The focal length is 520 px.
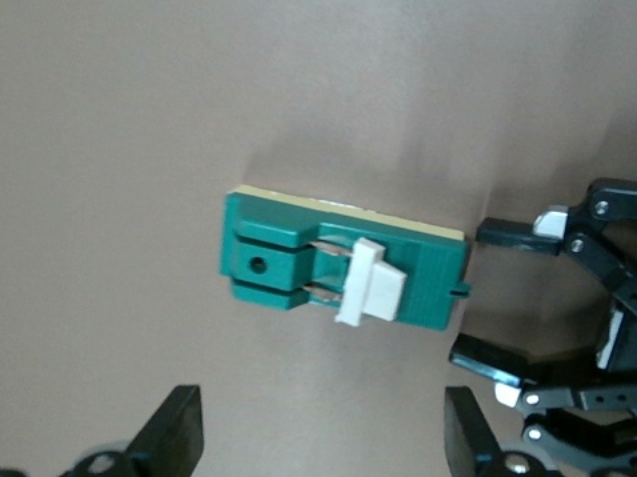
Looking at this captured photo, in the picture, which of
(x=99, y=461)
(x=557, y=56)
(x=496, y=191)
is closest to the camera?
(x=99, y=461)

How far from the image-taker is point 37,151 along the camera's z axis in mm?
299

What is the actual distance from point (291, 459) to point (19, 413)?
19.5 centimetres

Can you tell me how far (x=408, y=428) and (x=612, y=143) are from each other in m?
0.186

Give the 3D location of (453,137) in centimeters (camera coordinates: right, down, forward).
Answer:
(6.4, -4.8, 23.9)

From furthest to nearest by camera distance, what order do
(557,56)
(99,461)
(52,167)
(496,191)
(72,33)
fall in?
1. (52,167)
2. (72,33)
3. (496,191)
4. (557,56)
5. (99,461)

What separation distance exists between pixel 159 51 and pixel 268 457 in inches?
9.63

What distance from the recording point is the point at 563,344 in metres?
0.256

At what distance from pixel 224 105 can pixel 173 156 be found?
41mm

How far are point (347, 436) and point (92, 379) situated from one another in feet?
0.551

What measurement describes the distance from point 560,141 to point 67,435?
35.9 cm

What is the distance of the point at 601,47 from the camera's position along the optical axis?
0.212 m

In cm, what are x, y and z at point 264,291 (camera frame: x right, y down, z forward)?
(-2.4, 2.4, 23.8)

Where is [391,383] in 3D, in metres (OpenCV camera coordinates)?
(0.041, 0.081, 0.288)

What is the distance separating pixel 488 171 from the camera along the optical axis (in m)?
0.240

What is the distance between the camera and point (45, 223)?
0.313m

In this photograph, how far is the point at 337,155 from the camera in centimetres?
25.6

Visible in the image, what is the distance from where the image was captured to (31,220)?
31.5 cm

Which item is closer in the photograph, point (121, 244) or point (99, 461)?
point (99, 461)

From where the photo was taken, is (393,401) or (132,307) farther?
(132,307)

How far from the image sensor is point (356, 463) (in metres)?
0.310

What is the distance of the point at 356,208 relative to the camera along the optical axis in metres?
0.259
